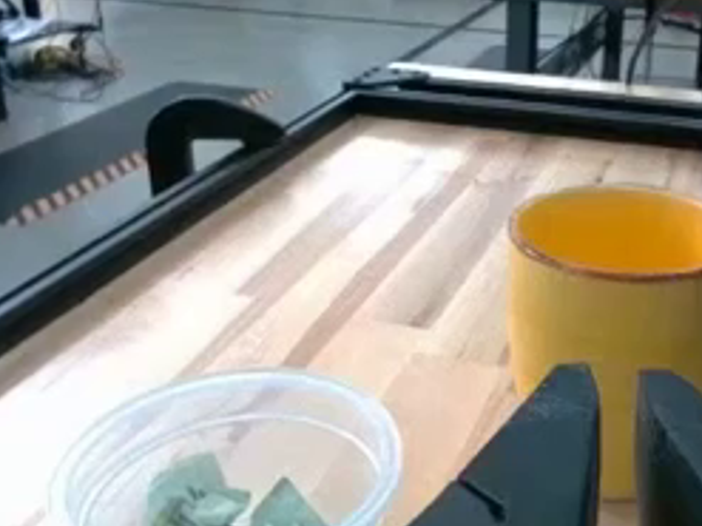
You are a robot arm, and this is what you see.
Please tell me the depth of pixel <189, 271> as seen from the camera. 55.3 cm
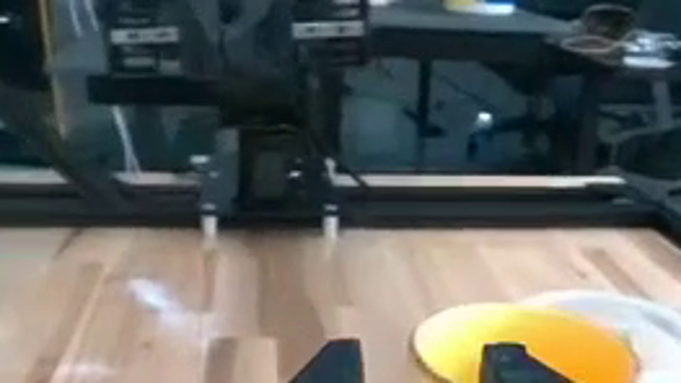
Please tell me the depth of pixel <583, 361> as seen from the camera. 33.3 cm
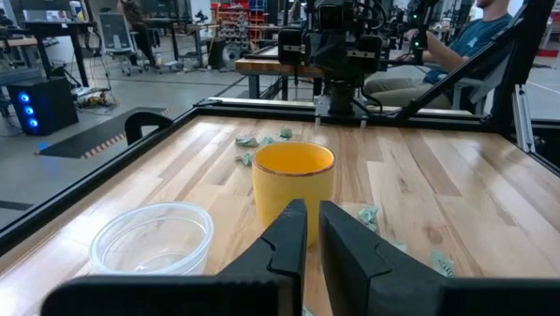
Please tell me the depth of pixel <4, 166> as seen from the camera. 236.9 cm
